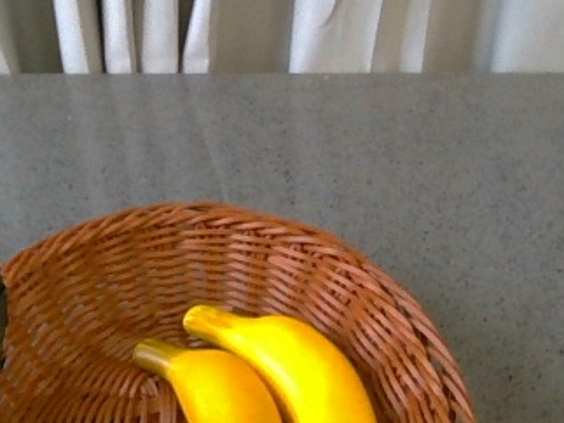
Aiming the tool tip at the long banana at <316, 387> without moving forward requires 25 mm to the right and 166 mm down.
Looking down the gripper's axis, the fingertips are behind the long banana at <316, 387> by 124 mm.
